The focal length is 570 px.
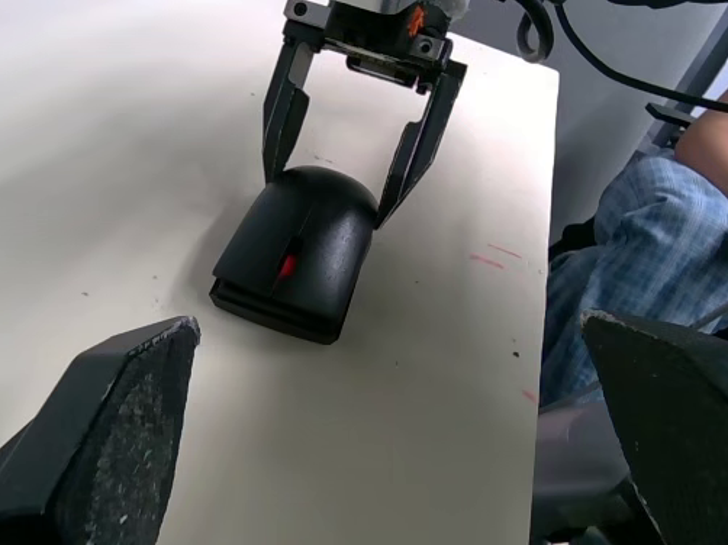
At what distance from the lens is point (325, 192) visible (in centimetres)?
27.3

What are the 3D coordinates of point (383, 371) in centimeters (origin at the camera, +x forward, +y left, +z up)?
(24.2, -0.8, -4.2)

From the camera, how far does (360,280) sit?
0.940ft

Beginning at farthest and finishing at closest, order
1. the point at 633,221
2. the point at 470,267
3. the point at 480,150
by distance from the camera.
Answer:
the point at 633,221, the point at 480,150, the point at 470,267

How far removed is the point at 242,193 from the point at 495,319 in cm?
15.0

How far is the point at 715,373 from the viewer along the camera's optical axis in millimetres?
73

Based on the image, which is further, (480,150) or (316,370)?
(480,150)

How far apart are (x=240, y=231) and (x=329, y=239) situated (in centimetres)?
4.1

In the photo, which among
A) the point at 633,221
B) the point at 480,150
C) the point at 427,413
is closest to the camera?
the point at 427,413

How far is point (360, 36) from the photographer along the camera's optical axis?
0.249 m

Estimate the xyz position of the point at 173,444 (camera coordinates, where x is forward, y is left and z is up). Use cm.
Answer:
(8.9, 3.0, -2.7)

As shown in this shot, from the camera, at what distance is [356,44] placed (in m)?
0.251

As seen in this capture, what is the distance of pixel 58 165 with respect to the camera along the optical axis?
0.949 feet

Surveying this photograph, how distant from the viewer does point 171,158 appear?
321 mm

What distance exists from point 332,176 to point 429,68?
2.72 inches

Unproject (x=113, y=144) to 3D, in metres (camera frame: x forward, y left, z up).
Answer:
(0.319, 0.143, 0.073)

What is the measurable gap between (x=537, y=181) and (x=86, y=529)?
0.417 m

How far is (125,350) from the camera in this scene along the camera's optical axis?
75 millimetres

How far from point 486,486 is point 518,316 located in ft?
0.349

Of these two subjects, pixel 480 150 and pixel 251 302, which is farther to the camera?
pixel 480 150

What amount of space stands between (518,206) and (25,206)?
296 millimetres

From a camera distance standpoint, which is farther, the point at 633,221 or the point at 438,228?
the point at 633,221

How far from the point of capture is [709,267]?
0.838m
